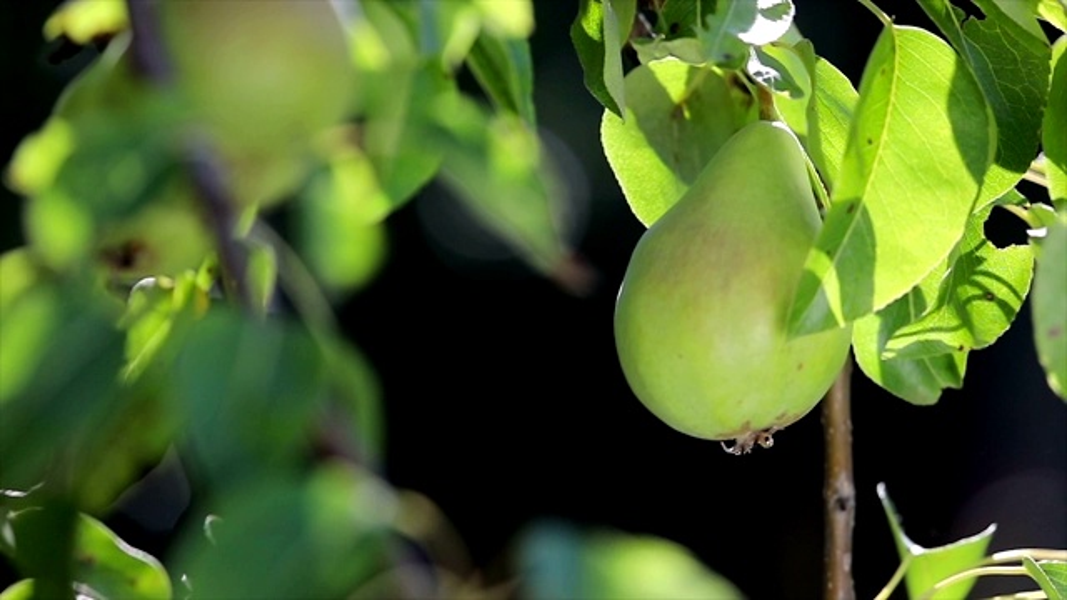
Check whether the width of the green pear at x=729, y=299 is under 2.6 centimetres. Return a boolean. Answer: false
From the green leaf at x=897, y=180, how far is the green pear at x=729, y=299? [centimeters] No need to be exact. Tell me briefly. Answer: roughly 6 centimetres
